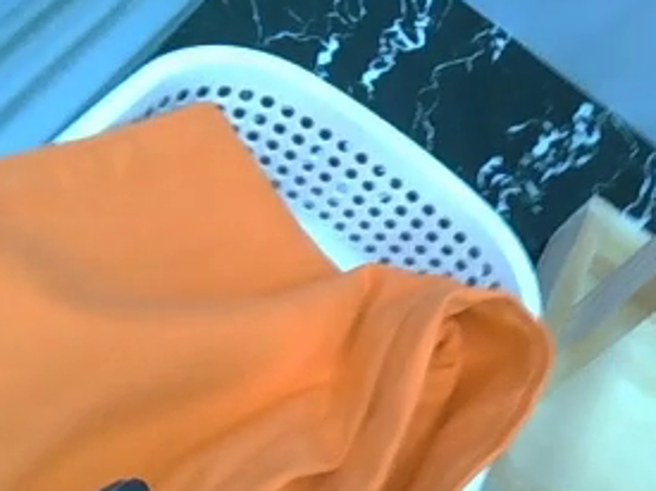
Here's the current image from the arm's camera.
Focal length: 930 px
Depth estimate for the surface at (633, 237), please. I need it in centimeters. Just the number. 60.7
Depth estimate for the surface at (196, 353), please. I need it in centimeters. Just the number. 40.4
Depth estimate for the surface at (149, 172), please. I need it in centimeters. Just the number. 45.9
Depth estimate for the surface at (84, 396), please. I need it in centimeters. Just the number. 37.5
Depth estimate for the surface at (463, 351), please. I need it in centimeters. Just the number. 46.0
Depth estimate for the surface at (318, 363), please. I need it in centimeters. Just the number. 45.2
